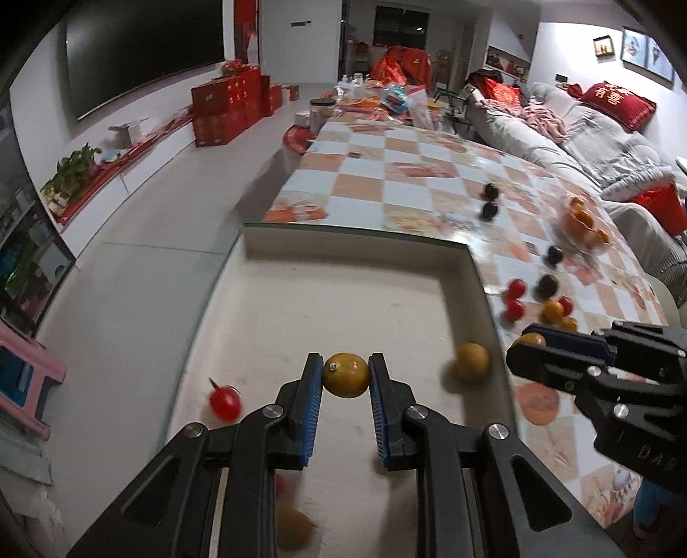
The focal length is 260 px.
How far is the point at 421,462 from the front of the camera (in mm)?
62

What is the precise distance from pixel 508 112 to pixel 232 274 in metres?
2.475

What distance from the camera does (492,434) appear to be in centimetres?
6.3

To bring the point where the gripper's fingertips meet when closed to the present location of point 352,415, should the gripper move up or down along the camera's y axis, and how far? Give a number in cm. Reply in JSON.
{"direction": "down", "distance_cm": 4.4}

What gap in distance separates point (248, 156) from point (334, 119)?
1349mm

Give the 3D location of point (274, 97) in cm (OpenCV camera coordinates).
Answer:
(-77.1, -210.1, 218.3)

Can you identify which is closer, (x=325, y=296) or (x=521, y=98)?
(x=325, y=296)

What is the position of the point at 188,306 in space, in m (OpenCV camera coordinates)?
(-0.576, 0.046, 0.843)

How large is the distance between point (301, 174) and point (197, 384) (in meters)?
0.303

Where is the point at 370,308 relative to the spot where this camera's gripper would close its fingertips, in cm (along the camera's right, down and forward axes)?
(2.0, -2.3, 8.1)

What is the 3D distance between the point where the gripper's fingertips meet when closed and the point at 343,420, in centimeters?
5.2

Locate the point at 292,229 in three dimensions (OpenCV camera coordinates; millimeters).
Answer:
(-47, -56, 224)

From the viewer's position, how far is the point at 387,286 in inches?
8.96

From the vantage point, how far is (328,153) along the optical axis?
1.301 ft

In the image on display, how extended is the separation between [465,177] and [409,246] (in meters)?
0.270

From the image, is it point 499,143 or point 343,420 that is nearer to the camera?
point 343,420

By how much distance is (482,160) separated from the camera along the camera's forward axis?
449mm

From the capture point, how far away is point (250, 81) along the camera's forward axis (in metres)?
1.652

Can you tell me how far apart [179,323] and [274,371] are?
32.52 inches

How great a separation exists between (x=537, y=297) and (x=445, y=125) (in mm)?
2991

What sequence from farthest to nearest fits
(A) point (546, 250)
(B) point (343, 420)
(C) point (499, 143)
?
(C) point (499, 143), (A) point (546, 250), (B) point (343, 420)

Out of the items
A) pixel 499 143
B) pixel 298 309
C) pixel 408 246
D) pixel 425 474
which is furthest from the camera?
pixel 499 143

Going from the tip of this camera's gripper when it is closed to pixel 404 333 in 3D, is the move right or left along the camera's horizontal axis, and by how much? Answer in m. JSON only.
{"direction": "right", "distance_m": 0.045}

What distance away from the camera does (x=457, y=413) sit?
16.0cm

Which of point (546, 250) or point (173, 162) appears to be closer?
point (546, 250)

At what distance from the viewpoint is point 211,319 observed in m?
0.175

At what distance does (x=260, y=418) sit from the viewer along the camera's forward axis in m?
0.075
